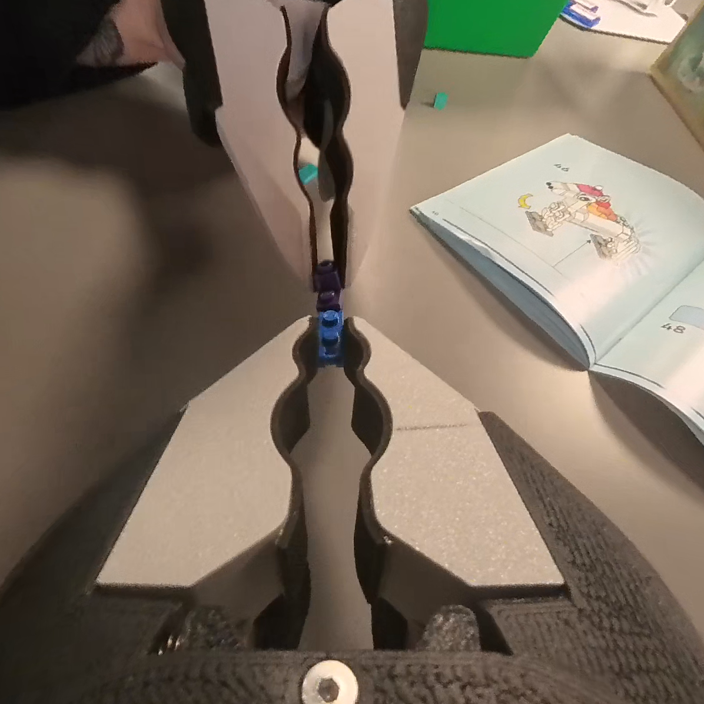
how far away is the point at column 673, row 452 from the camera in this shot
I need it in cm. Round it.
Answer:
22 centimeters.
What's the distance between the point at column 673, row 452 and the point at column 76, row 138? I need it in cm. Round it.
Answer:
33 centimeters.
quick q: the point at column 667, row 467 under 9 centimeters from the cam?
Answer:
No.
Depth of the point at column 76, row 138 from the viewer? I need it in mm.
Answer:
244 millimeters.
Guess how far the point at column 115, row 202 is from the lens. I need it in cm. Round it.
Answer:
23 centimeters.
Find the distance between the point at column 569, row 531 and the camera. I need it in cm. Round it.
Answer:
7 centimeters.
